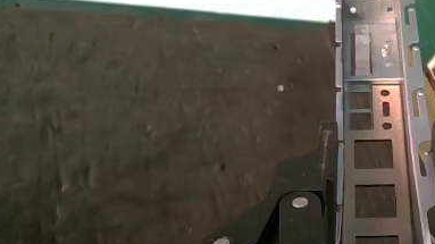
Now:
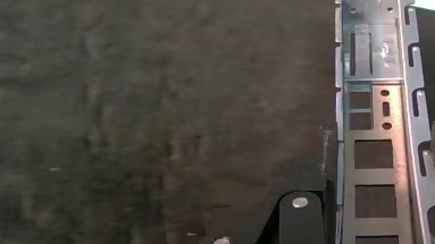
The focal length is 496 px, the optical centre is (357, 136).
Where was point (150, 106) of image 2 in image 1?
[36, 141]
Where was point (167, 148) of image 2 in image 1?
[56, 177]
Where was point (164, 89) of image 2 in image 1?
[48, 124]
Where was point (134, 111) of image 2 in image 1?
[20, 148]
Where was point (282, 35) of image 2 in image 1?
[163, 61]
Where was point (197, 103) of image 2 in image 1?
[82, 133]
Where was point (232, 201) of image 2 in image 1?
[123, 218]
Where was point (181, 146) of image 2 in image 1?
[69, 175]
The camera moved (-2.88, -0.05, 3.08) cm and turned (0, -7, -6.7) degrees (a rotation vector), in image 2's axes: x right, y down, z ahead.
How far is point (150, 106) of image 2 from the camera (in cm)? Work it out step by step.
In image 1: (36, 141)
Lens distortion: too large to triangulate
Estimated depth: about 19.5 cm
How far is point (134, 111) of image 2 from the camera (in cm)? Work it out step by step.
In image 1: (20, 148)
Lens distortion: too large to triangulate
Estimated depth: about 19.1 cm
